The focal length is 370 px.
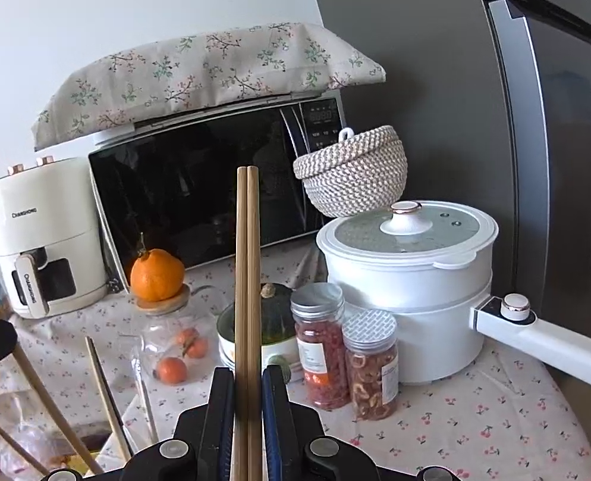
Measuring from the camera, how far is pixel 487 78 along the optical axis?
50.0cm

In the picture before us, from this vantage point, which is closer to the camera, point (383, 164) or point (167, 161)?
point (383, 164)

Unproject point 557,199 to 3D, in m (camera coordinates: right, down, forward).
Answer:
(0.418, -0.079, 0.472)

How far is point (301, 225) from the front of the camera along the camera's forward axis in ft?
2.211

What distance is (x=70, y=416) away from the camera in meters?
0.559

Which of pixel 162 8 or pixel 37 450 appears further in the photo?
pixel 162 8

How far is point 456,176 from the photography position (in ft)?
2.120

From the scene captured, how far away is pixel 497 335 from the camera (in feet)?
1.150

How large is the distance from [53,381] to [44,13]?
0.886 metres

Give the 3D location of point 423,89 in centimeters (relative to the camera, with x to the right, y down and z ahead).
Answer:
(25.6, -30.1, 65.4)

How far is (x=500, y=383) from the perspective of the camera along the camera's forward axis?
384 mm

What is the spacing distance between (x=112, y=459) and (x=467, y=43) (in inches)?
31.85

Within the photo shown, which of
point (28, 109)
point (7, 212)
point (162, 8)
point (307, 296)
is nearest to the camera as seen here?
point (307, 296)

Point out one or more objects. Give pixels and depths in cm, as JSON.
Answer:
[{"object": "white lidded electric pot", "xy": [408, 282], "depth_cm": 36.2}]

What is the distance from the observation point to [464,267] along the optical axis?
33.1cm

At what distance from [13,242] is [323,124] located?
60.4cm

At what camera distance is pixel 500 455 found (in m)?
0.286

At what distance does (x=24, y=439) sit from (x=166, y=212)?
0.528 meters
